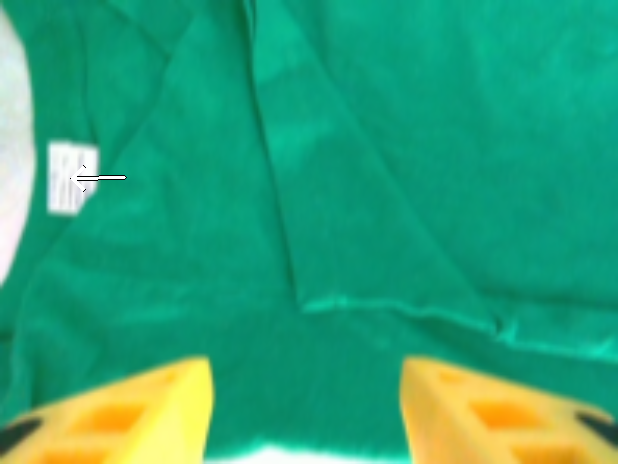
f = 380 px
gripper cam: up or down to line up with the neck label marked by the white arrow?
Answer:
up
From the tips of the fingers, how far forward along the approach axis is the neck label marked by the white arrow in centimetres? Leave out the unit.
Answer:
9.4
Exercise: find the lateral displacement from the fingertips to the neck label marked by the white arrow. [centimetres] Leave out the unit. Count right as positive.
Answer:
-10.4
